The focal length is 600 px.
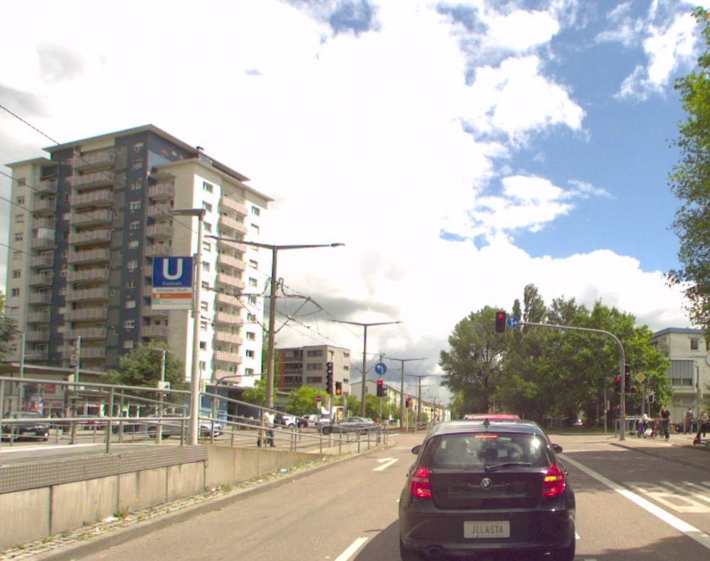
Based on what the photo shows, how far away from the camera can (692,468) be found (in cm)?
1338

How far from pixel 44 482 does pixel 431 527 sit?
174 inches

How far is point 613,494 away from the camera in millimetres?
9375

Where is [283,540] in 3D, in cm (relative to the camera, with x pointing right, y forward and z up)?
(-81, 690, -296)

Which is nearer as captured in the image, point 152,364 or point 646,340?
point 646,340

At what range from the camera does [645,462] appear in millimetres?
15373

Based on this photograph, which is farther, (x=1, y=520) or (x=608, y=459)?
(x=608, y=459)

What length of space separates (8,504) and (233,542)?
218 centimetres

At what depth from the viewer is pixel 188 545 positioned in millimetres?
6933

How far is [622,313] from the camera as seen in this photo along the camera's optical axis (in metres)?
57.8

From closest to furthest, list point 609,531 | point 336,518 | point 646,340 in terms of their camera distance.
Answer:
point 609,531
point 336,518
point 646,340

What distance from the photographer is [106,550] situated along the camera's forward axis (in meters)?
6.96

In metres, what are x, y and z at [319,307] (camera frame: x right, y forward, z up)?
(-1.54, 32.33, -1.47)

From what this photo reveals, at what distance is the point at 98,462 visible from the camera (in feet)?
26.4

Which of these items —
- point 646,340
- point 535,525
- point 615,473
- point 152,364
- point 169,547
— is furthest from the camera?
point 152,364

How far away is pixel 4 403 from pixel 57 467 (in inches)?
36.2

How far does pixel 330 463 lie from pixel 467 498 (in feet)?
39.4

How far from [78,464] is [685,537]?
719 cm

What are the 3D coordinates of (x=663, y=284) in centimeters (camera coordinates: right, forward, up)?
(854, 1561, 3)

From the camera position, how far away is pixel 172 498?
9.63 metres

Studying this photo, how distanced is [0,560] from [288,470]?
27.8ft

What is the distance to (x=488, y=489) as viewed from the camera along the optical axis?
4.97m

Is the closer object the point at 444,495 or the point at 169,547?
the point at 444,495
